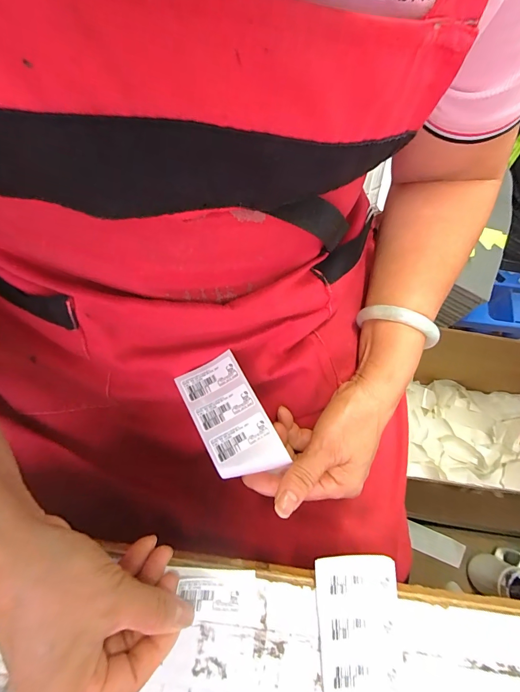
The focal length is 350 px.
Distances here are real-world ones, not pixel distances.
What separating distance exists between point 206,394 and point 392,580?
18.6 cm

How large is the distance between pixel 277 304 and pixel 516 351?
3.084 ft

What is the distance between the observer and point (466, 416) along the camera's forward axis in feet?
3.112

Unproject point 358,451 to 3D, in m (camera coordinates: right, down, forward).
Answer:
(0.073, 0.078, 0.257)

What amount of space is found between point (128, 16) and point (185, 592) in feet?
1.005

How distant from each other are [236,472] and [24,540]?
13.1 cm

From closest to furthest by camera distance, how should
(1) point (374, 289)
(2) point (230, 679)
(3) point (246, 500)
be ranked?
(2) point (230, 679), (1) point (374, 289), (3) point (246, 500)

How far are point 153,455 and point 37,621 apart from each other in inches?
7.30

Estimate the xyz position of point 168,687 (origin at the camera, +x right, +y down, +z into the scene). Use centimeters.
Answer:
(-6.1, 22.6, 22.9)

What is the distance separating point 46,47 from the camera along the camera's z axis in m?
0.125

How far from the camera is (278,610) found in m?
0.242

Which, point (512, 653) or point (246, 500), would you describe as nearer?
point (512, 653)

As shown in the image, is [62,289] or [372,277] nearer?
[62,289]

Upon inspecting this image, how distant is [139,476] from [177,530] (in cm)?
7.3

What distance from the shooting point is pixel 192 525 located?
36.5cm

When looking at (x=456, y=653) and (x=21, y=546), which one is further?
(x=456, y=653)

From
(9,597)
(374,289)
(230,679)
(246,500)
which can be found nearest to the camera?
(9,597)

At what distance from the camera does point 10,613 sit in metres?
0.164

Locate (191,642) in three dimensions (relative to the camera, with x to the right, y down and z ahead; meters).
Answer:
(-0.047, 0.203, 0.237)

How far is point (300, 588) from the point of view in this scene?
0.805 feet

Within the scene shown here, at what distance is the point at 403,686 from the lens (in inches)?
8.82

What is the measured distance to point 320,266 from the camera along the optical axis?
0.291m

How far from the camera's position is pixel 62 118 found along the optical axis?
0.139 meters
